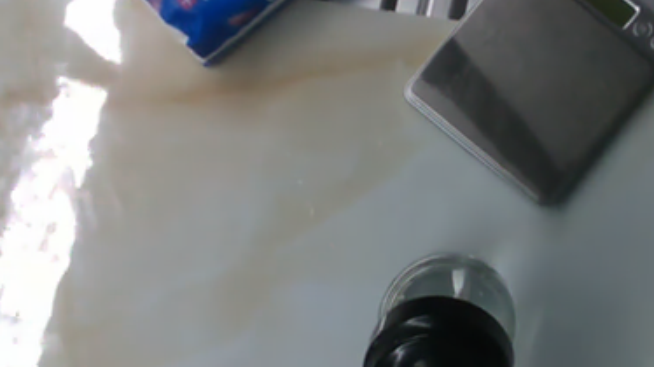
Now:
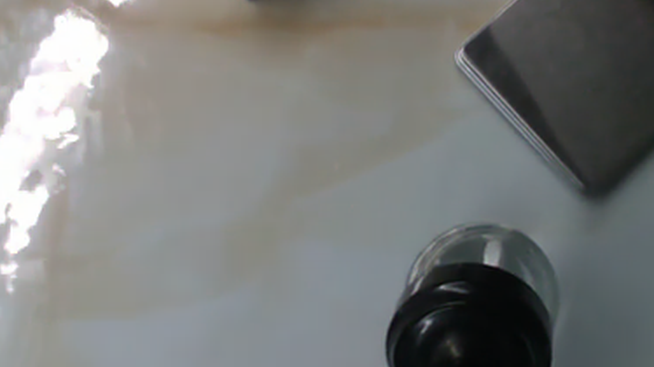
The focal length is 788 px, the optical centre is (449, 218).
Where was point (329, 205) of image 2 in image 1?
[309, 247]
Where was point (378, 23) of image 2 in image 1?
[331, 71]
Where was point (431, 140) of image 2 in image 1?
[394, 173]
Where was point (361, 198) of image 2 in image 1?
[337, 236]
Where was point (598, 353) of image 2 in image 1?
[576, 349]
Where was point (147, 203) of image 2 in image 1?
[144, 268]
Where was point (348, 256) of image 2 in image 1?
[333, 291]
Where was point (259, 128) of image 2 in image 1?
[236, 185]
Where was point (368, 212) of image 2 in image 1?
[345, 248]
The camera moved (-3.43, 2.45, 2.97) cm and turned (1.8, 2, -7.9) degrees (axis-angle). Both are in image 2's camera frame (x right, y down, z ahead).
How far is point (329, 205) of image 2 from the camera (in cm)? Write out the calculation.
Same point in image 1: (309, 247)
Lens distortion: small
Without the rotation = (309, 247) rotated by (-1.8, -2, 7.9) degrees = (276, 250)
Disparity in x = 276 - 329 = -53 px
Pixels from centre = 276 - 449 = -173 px
Depth = (focal length * move right - pixels from centre * move ahead) / disparity = (788 * (-3.43) - (-173) * 2.97) / (-53) = (-2702.84 - (-513.81)) / (-53) = -2189.03 / (-53) = 41.3 cm
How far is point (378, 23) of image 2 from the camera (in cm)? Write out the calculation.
Same point in image 1: (331, 71)
Lens distortion: small
Without the rotation = (331, 71) rotated by (-1.8, -2, 7.9) degrees = (323, 79)
Disparity in y = 79 - 23 = 56 px
Pixels from centre = 79 - 218 = -139 px
Depth = (focal length * move down - pixels from centre * move ahead) / disparity = (788 * 2.45 - (-139) * 2.97) / 56 = (1930.6 - (-412.83)) / 56 = 2343.43 / 56 = 41.8 cm
